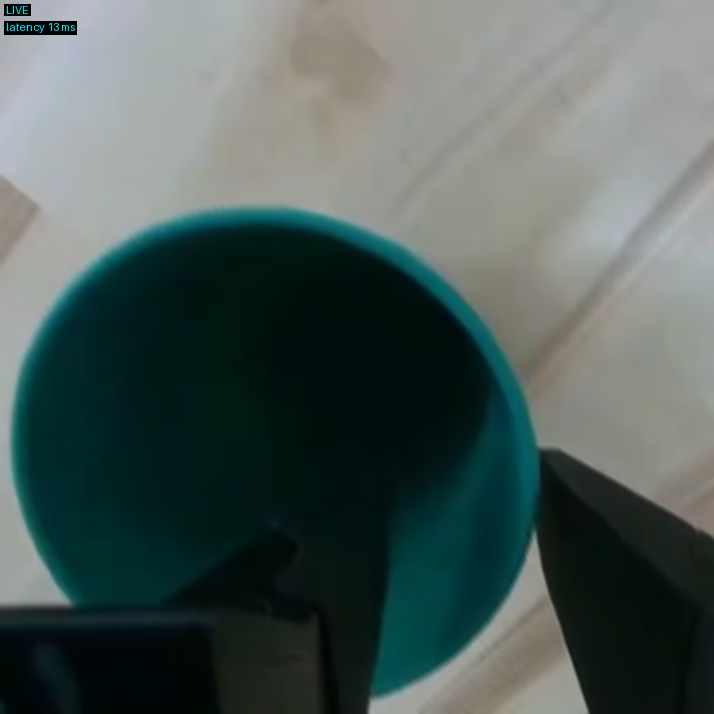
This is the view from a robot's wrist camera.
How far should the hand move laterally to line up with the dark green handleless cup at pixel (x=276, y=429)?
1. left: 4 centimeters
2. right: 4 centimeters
1. left: 4 centimeters
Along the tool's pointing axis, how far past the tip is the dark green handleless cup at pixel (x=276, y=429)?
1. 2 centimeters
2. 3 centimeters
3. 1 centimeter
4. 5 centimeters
4. 5 centimeters
